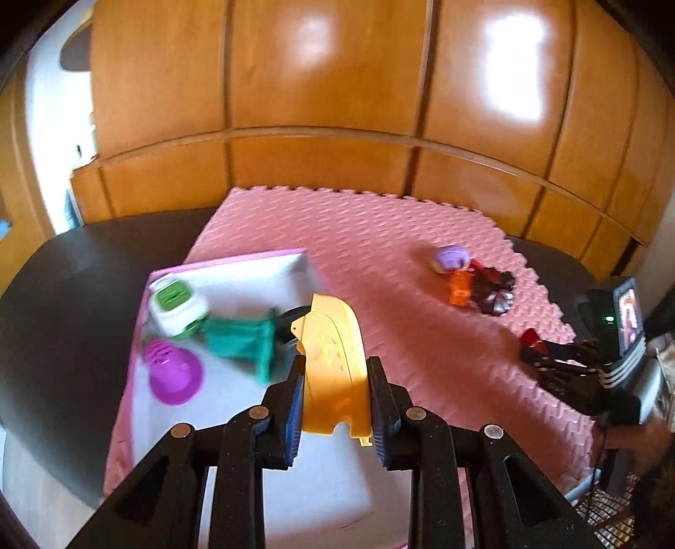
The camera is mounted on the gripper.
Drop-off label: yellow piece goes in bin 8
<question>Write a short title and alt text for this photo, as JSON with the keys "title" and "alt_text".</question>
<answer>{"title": "Gripper Holding a Yellow Piece", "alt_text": "A black gripper holds a yellow-orange plastic piece above a white tray with a pink rim, with other colourful objects on a pink mat and wood panelling behind."}</answer>
<question>From the camera's point of view, which is nearer: the teal toy at pixel (241, 342) or pixel (355, 74)?</question>
<answer>the teal toy at pixel (241, 342)</answer>
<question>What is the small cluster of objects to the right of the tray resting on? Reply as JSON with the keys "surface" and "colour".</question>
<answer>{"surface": "textured mat", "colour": "pink"}</answer>
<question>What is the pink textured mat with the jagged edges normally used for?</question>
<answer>Cushioning a floor or surface</answer>
<question>Who is nearer to the camera, the point at pixel (177, 303) or the point at pixel (173, 373)?</question>
<answer>the point at pixel (173, 373)</answer>
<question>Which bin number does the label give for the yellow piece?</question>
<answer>Bin 8</answer>
